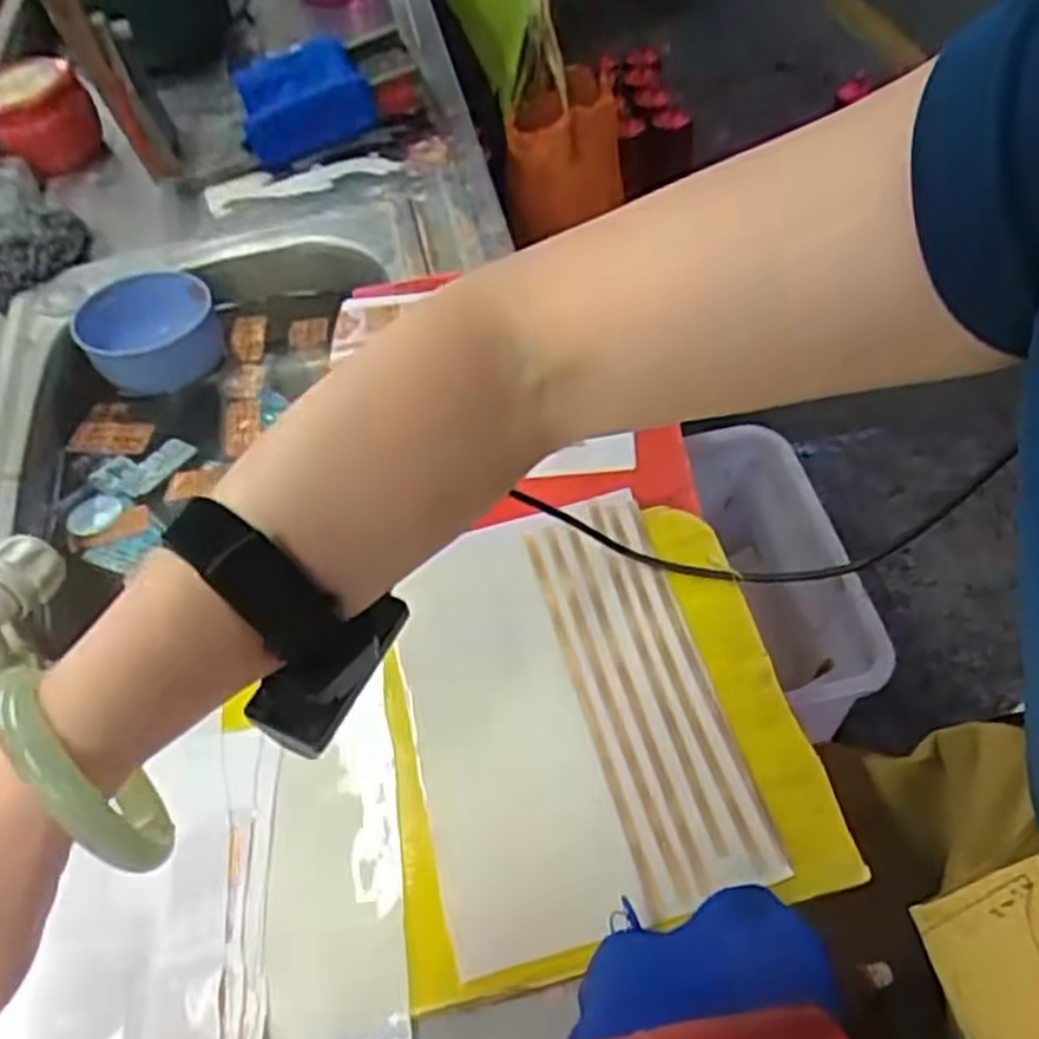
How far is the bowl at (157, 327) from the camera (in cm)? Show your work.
Endpoints: (71, 336), (224, 336)
Actual size: about 13.1 cm
Size in pixels = 224 - 71 = 153 px
Focal length: about 860 px
Depth = focal length * actual size / size in pixels = 860 * 13.1 / 153 = 73.6 cm
